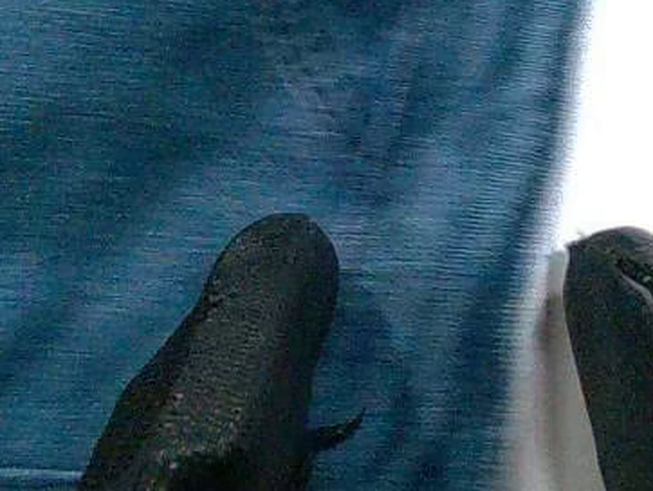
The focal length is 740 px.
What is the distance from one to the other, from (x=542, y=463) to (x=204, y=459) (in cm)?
5.8

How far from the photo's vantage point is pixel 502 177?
0.11 meters

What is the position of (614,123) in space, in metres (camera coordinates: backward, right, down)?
(-0.115, 0.047, -0.020)

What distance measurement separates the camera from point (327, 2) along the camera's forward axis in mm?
114

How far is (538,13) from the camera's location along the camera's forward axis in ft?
0.39

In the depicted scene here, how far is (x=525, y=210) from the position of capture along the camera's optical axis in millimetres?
107

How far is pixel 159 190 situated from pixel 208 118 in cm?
1.3

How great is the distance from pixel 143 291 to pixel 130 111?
26mm

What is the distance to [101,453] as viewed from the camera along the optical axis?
0.07 metres

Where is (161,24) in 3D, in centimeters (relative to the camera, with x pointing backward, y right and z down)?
(-10.4, -2.3, -3.1)

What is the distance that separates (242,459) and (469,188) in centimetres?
6.1

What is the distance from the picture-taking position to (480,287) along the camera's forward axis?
104mm

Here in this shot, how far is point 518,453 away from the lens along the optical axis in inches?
3.97

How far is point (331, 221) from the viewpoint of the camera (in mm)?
115

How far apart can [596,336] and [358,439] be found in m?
0.04

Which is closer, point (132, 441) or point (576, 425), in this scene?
point (132, 441)

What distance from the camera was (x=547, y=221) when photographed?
10.9 cm

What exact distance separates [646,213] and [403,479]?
5.3cm

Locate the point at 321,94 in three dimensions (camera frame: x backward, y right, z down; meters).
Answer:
(-0.117, -0.001, -0.024)

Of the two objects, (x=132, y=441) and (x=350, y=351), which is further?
(x=350, y=351)
